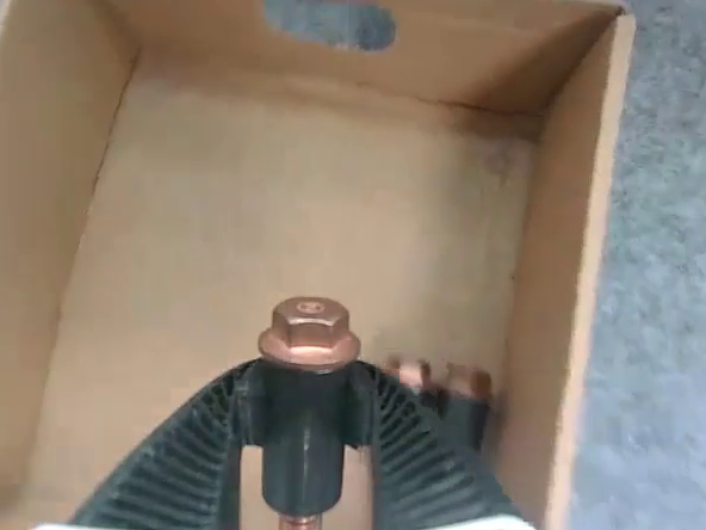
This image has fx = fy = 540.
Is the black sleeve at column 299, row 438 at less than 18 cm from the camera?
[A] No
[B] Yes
B
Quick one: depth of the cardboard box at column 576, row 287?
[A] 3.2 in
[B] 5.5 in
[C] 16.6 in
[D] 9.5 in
B
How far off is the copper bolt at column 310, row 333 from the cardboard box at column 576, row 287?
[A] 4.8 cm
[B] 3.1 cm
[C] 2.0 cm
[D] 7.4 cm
D
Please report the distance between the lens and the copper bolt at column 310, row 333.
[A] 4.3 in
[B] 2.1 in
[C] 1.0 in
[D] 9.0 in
A
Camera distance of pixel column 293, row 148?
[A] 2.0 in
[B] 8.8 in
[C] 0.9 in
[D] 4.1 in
B
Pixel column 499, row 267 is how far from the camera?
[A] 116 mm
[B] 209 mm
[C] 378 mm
B
